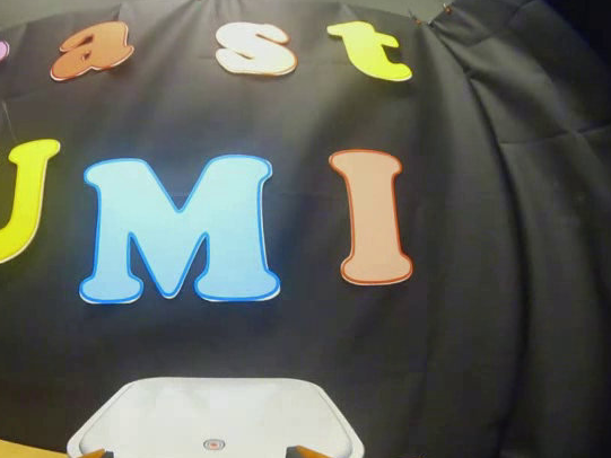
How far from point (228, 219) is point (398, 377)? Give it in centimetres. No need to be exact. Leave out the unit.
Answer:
46
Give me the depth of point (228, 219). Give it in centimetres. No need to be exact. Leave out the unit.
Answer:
60
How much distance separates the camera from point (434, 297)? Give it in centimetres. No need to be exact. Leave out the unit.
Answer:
69
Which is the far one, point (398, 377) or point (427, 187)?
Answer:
point (427, 187)
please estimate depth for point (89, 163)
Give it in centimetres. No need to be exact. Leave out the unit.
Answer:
58
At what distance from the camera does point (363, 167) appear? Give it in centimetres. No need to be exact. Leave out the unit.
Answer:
70
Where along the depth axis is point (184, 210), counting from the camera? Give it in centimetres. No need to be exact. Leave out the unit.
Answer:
58
